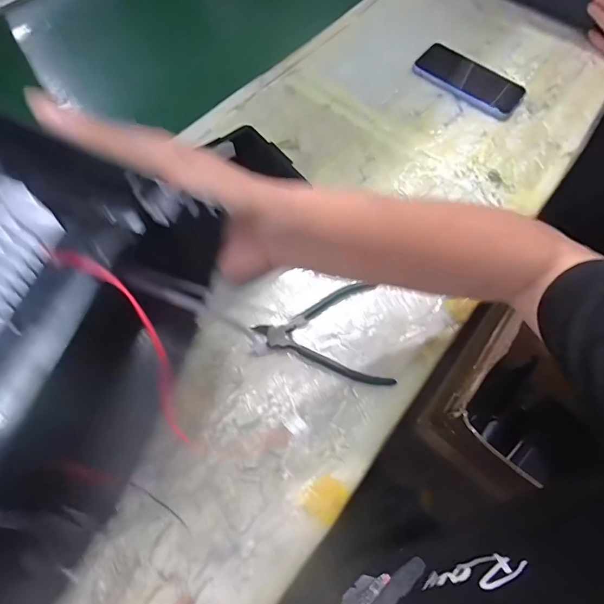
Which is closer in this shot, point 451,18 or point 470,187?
point 470,187

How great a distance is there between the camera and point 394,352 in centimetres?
41.6

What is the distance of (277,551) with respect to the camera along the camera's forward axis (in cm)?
33.5

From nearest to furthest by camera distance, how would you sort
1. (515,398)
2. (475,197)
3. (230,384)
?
(230,384) → (475,197) → (515,398)

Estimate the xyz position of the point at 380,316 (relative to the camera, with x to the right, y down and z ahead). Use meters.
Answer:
(0.086, 0.016, 0.430)

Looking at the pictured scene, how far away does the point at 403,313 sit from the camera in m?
0.434

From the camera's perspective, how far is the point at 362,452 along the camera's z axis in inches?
14.61

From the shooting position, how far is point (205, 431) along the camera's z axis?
369mm

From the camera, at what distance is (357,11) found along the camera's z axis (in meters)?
0.667

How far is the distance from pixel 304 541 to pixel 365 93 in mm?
565

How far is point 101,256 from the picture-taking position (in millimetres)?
202

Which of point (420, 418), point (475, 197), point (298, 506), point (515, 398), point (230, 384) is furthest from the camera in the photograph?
point (515, 398)

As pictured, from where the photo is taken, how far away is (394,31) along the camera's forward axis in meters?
0.643

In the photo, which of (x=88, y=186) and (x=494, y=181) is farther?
(x=494, y=181)

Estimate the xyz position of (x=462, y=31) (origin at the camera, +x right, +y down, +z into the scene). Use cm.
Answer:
(26.6, -44.9, 65.5)

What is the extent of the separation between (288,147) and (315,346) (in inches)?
10.77

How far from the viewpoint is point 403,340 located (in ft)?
1.394

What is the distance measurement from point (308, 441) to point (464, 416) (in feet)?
0.949

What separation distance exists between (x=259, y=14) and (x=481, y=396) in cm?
123.4

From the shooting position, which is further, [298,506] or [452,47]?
[452,47]

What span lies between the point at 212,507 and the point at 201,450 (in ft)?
0.158

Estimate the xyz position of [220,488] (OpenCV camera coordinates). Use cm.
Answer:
(-7.2, 16.7, 35.2)

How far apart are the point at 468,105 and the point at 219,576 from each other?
648mm
